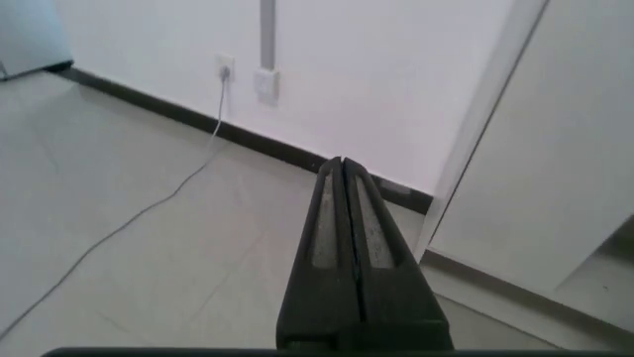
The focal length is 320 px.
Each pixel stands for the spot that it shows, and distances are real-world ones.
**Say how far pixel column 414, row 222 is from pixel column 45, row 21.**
136.6 cm.

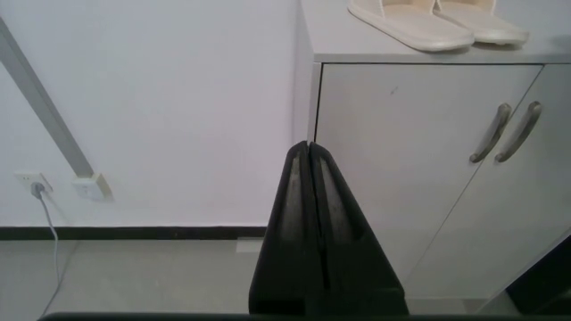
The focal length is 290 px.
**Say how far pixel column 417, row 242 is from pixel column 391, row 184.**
15.7 cm.

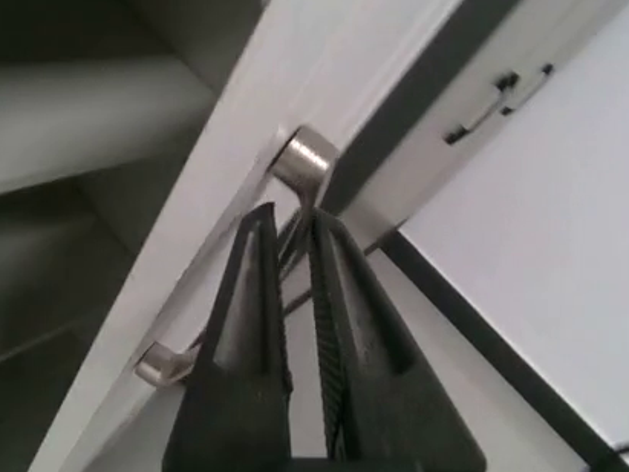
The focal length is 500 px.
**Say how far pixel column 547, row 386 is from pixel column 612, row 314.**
19.9 cm.

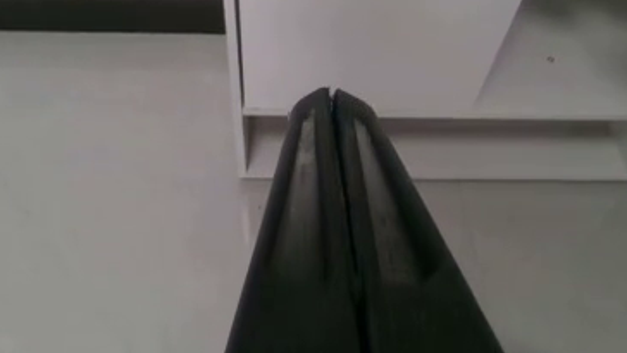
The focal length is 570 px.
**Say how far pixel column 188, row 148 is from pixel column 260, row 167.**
8.5 cm.

